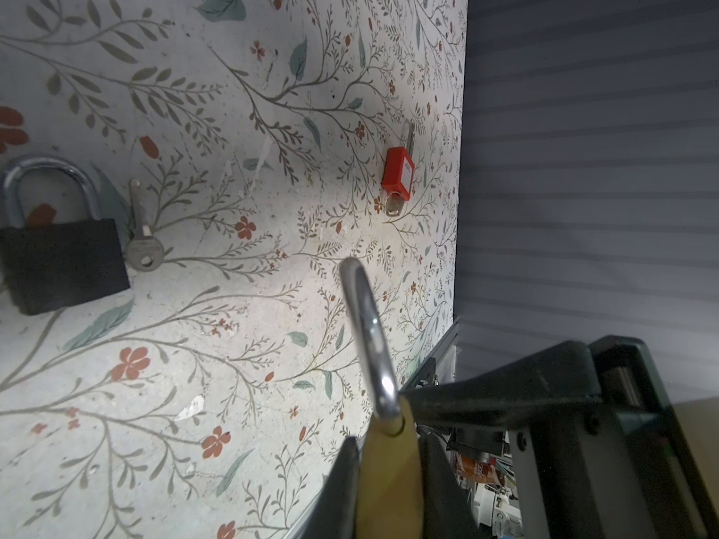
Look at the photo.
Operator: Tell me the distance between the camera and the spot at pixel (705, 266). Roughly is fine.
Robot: 517 mm
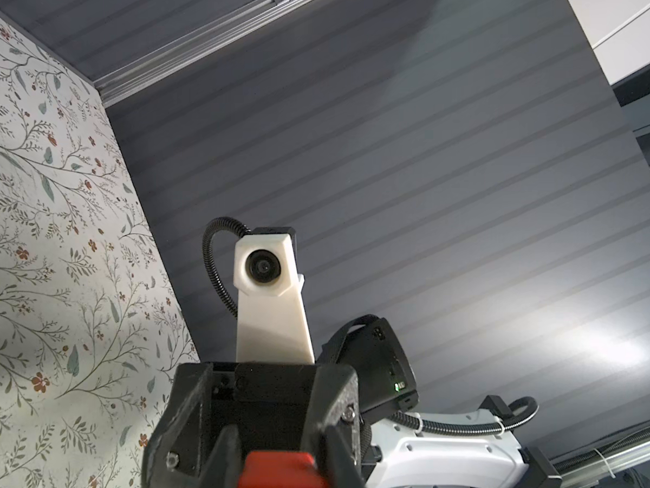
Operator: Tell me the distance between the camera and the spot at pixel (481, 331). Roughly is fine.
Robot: 768 mm
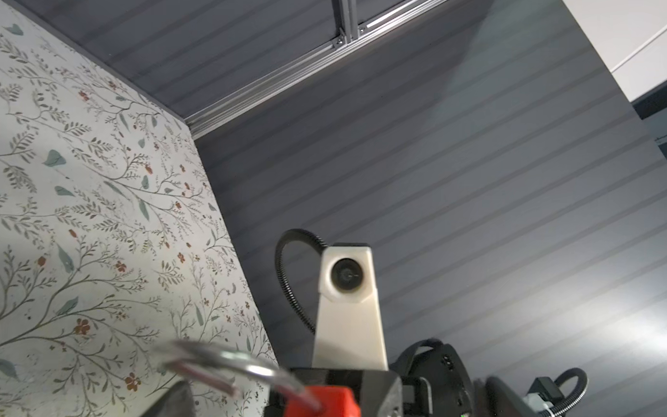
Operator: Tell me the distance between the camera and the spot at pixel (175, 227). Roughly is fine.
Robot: 540 mm
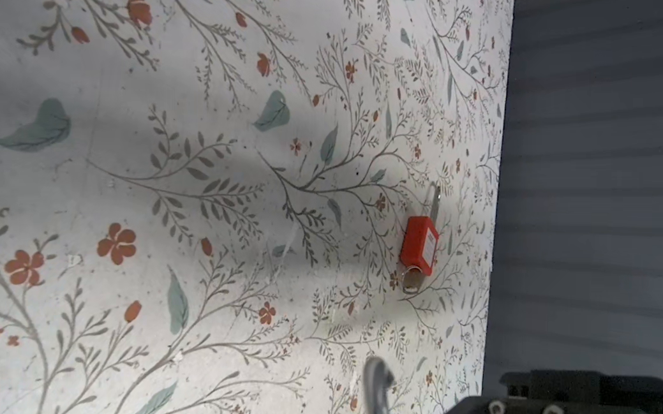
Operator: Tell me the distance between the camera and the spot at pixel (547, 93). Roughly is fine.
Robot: 768 mm
